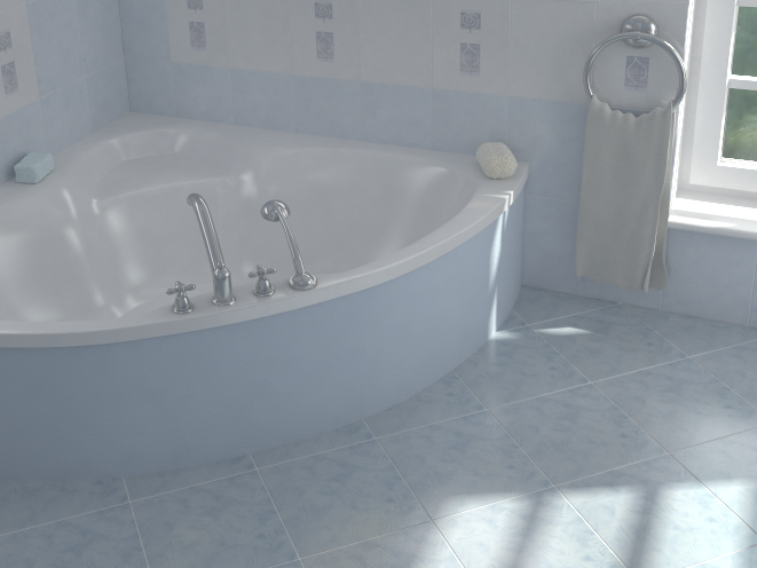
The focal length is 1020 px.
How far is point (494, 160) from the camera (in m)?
3.159
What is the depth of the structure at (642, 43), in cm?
298.2
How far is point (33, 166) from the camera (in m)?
3.345
